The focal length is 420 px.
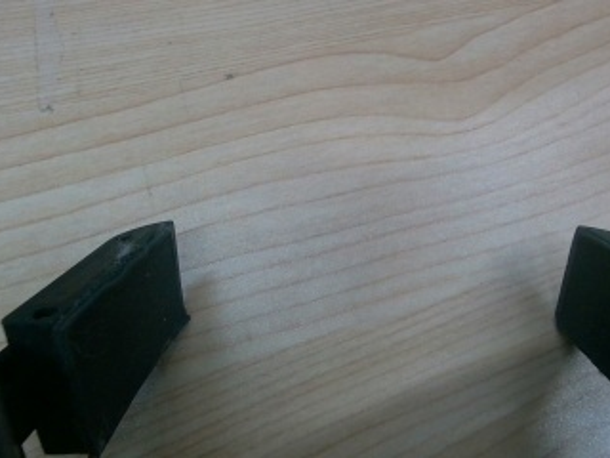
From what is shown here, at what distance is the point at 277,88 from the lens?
133 mm

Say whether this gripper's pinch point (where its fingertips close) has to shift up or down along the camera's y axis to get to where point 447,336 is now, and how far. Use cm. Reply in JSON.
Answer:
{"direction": "down", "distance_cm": 1.9}

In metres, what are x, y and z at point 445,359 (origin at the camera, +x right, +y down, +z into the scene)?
(0.033, 0.031, 0.096)

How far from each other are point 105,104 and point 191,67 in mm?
29

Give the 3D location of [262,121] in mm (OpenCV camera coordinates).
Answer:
(-13, -33, 128)

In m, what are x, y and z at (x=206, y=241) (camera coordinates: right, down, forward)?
(-0.026, 0.003, 0.112)

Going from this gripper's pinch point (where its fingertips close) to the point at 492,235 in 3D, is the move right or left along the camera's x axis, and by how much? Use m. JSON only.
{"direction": "right", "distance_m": 0.034}

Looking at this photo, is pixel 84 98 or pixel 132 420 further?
pixel 84 98

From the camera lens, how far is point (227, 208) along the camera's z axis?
116mm

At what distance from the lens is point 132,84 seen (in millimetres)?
137

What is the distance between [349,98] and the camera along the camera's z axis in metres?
0.13

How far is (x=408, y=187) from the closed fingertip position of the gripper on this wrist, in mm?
23

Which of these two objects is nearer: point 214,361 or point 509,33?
point 214,361

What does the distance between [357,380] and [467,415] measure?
26 millimetres

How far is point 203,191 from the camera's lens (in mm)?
119

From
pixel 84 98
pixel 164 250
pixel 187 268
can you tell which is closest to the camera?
pixel 164 250

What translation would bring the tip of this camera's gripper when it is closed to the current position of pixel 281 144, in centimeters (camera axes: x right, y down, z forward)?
(-2.4, -3.3, 1.2)

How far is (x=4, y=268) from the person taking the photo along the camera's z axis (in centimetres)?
11.2

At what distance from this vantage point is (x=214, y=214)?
11.6 cm

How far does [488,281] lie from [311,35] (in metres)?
0.10

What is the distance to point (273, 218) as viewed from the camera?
0.11 meters

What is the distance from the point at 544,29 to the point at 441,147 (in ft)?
0.22

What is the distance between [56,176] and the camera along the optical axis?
123 mm

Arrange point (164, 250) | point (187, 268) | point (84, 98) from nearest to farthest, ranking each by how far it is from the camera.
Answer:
point (164, 250), point (187, 268), point (84, 98)

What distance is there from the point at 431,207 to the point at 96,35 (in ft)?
0.42

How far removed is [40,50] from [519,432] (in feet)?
0.60

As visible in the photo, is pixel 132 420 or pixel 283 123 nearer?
pixel 132 420
